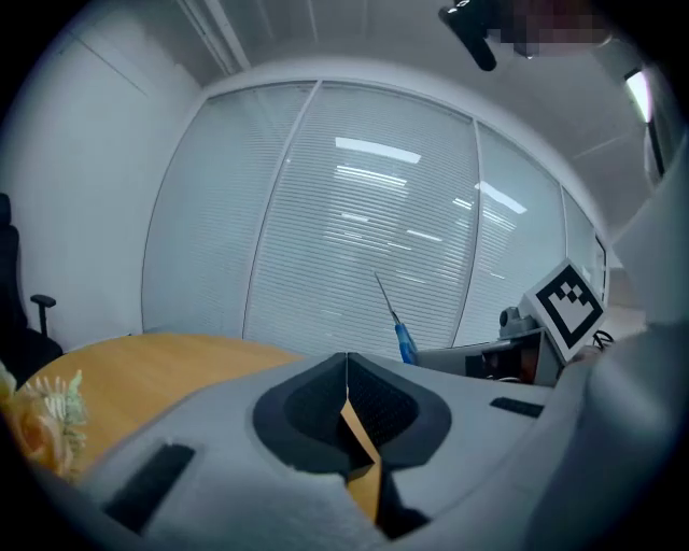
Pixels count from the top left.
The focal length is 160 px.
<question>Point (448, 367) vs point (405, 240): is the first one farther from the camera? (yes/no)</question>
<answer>No.</answer>
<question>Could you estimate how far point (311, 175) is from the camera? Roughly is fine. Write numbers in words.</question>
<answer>Twenty-nine inches.</answer>
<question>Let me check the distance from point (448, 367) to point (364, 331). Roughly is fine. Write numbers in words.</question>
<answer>Twenty-six inches.</answer>
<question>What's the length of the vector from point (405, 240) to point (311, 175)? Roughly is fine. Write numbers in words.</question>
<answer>Twenty-two inches.</answer>
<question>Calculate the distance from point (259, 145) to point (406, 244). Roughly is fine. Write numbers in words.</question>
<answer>Thirty-nine inches.</answer>
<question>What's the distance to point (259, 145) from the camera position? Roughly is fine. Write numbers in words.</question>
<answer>Twenty-eight inches.</answer>
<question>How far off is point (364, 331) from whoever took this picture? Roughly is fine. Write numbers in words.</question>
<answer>Twenty-nine inches.</answer>
